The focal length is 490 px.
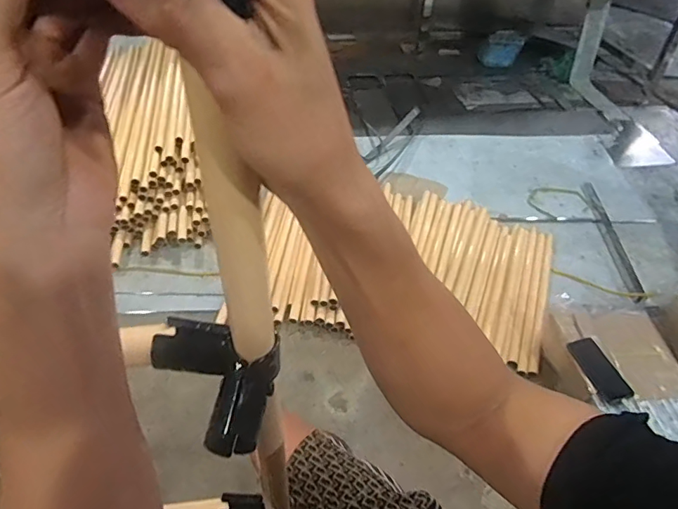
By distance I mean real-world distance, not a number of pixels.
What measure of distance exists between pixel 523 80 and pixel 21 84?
266.4 cm

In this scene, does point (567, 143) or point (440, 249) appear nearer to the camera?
point (440, 249)

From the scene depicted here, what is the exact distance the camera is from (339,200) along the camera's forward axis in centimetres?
21.8

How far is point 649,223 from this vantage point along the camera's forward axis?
1.76 meters

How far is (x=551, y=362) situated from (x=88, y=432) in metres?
1.26

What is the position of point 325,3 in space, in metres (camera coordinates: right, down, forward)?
(-0.069, -1.304, 2.545)

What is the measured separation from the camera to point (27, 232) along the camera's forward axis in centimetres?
18.4

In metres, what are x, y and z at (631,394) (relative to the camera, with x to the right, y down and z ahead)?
(0.674, 0.321, 1.127)

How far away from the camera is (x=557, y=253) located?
166.7 cm

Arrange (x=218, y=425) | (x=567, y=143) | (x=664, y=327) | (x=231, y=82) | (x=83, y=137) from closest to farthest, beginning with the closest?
(x=231, y=82) → (x=83, y=137) → (x=218, y=425) → (x=664, y=327) → (x=567, y=143)

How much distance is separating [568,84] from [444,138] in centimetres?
93.1

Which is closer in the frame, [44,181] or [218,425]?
[44,181]

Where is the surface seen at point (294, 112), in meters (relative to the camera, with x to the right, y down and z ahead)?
(-0.016, -0.053, 0.182)

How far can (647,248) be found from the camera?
1686mm

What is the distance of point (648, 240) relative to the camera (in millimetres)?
1716

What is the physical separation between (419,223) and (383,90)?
94.1cm

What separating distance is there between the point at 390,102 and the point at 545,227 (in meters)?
0.98

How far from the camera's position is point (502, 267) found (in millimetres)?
1564

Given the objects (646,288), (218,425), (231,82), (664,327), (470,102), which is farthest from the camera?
(470,102)

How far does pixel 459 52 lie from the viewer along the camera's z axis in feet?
8.62

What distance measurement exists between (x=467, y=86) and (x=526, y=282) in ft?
4.19

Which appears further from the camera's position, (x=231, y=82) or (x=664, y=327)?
(x=664, y=327)

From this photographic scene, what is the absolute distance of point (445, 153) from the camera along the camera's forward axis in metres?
2.00
